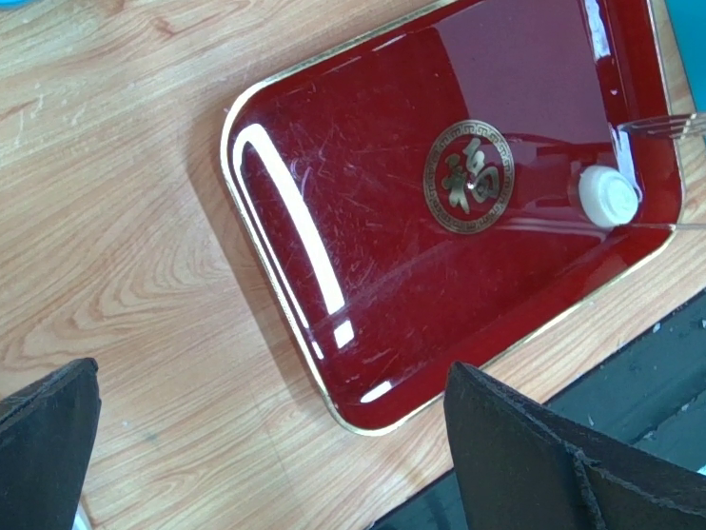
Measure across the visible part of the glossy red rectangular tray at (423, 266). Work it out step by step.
Real size ~ 16.9 cm
Opposite edges: (407, 17), (544, 323)
Size in the image = sqrt((544 - 407)**2 + (323 - 17)**2) = 335 px
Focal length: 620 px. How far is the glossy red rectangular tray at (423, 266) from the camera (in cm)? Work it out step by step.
Distance from the camera = focal length * real size / size in the image = 620 * 16.9 / 335 = 31.3 cm
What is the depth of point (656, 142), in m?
0.333
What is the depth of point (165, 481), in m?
0.276
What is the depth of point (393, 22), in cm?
27.0
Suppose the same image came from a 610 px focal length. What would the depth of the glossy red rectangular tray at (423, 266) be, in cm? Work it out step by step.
Distance from the camera = focal length * real size / size in the image = 610 * 16.9 / 335 = 30.8 cm
